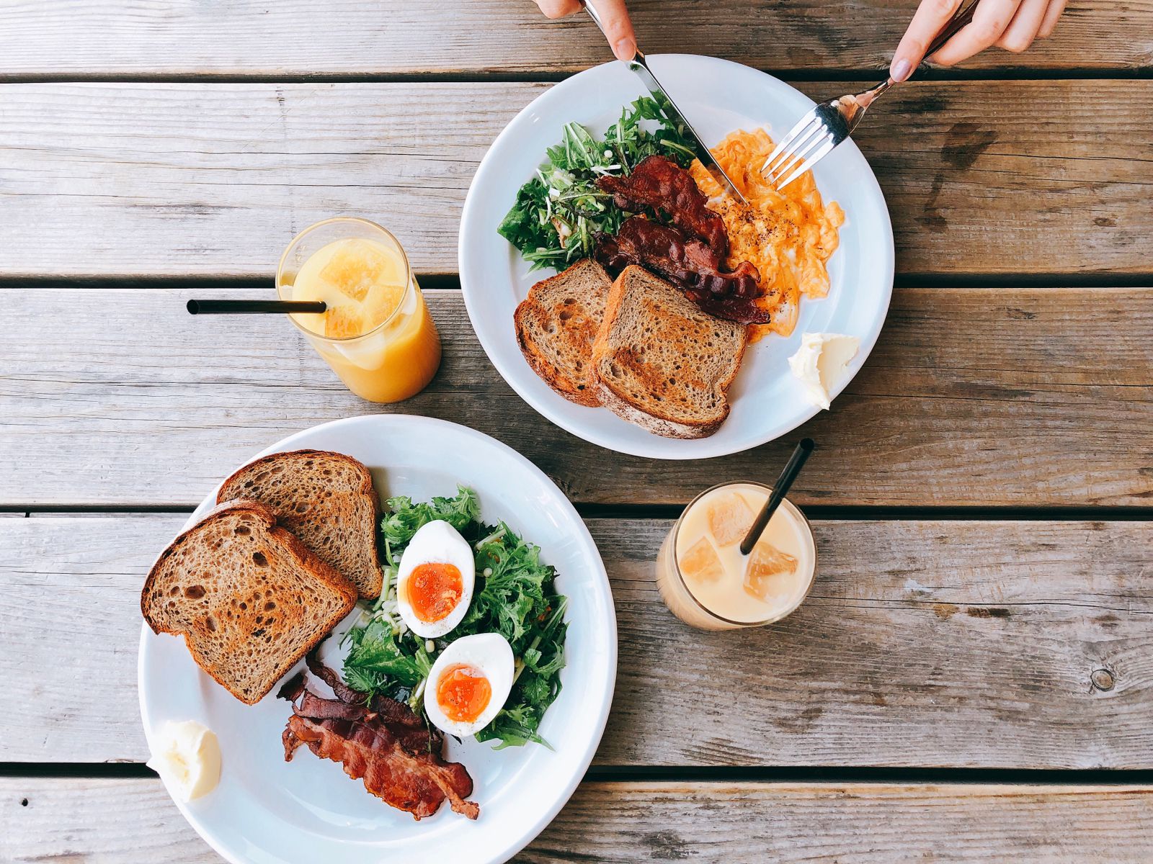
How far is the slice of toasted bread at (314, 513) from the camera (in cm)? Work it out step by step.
Edge pixels: (221, 484), (381, 588)
Physical span ≈ 11.1 cm
Span in the image = √((381 - 221)² + (588 - 484)²) = 191 px
Focal length ≈ 1010 px
Depth = focal length · physical span / span in the image = 1010 · 11.1 / 191 = 58.7 cm
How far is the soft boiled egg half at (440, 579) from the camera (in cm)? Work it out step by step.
Edge pixels: (447, 521), (423, 637)
Physical span ≈ 6.6 cm
Span in the image = √((447 - 423)² + (637 - 521)²) = 118 px
Depth = focal length · physical span / span in the image = 1010 · 6.6 / 118 = 56.5 cm
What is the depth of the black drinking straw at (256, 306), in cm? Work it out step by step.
Edge pixels: (186, 306), (327, 306)
Physical span ≈ 7.1 cm
Span in the image = 327 - 186 = 141 px
Depth = focal length · physical span / span in the image = 1010 · 7.1 / 141 = 50.9 cm
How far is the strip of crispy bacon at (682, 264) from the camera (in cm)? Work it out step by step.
Edge pixels: (596, 241), (769, 314)
Physical span ≈ 11.2 cm
Span in the image = √((769 - 596)² + (314 - 241)²) = 188 px
Depth = focal length · physical span / span in the image = 1010 · 11.2 / 188 = 60.2 cm
